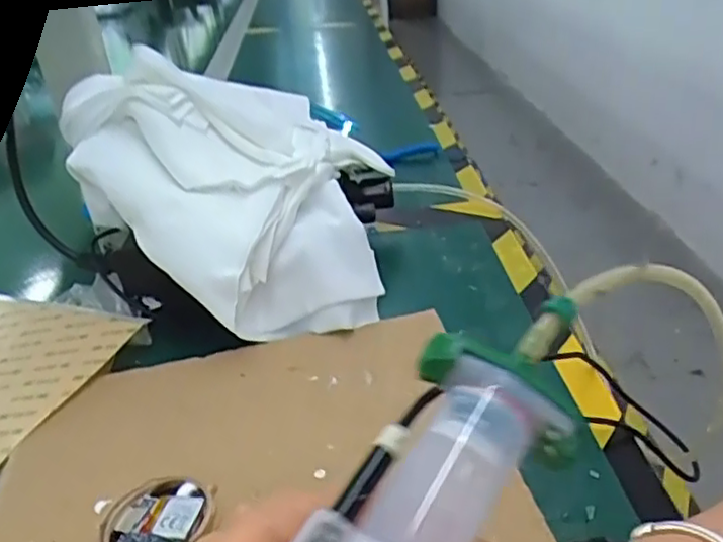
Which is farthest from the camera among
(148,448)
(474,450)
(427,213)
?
(427,213)

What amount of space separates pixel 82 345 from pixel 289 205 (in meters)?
0.16

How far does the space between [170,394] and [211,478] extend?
0.07 meters

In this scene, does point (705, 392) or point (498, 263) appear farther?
point (705, 392)

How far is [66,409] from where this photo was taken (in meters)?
0.39

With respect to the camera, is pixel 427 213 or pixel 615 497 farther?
pixel 427 213

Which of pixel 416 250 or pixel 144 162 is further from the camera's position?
pixel 416 250

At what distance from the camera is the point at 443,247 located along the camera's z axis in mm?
542

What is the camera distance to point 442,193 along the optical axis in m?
0.59

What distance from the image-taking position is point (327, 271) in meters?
0.43

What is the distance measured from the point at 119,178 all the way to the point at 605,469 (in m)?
0.34

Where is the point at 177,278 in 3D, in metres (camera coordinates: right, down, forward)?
(-0.116, 0.005, 0.421)

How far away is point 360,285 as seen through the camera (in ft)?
1.42

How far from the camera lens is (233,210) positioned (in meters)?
0.42

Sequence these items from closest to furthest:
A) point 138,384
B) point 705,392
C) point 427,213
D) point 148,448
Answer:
point 148,448
point 138,384
point 427,213
point 705,392

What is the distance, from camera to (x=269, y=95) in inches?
21.28

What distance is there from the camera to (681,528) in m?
0.23

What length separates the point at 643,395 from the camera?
1271 millimetres

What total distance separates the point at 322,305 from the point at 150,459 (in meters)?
0.14

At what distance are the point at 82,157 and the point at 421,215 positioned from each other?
0.926 feet

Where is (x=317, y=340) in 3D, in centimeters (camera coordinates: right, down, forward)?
(-2.8, 4.4, 41.9)

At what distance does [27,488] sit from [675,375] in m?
1.19

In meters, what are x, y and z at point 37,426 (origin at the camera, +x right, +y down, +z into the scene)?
(-0.181, 0.087, 0.379)
